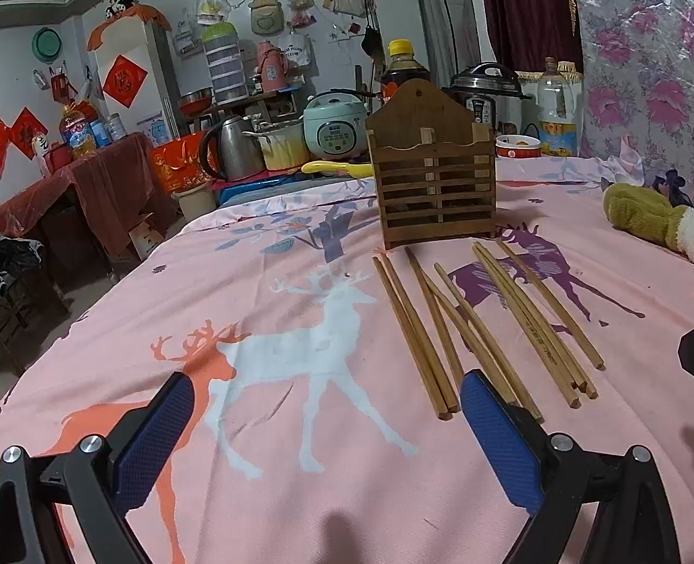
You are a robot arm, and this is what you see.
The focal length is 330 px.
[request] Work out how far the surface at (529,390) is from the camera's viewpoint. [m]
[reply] 0.176
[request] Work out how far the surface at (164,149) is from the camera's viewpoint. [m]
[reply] 1.746
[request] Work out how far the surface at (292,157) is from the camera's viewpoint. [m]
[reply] 1.006
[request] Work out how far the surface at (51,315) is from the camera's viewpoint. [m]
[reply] 1.425
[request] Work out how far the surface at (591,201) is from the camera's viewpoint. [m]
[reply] 0.429
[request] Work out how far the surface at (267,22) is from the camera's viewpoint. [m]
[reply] 1.786
